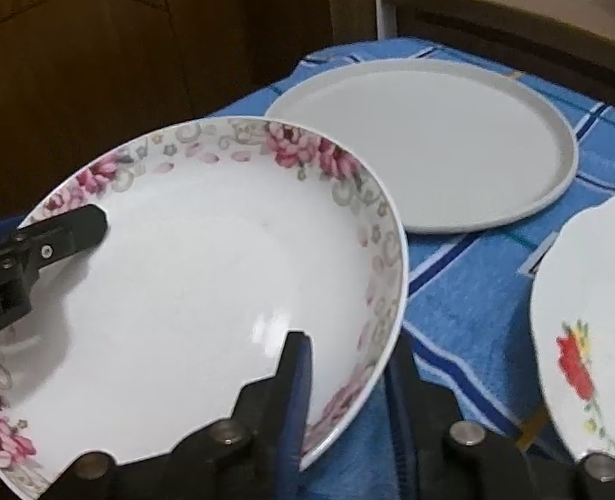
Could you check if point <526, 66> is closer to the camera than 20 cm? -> No.
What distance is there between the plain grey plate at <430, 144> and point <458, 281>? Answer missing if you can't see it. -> My estimate is 11.1 cm.
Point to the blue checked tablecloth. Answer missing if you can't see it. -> <472, 303>
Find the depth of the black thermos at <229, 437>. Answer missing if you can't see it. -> missing
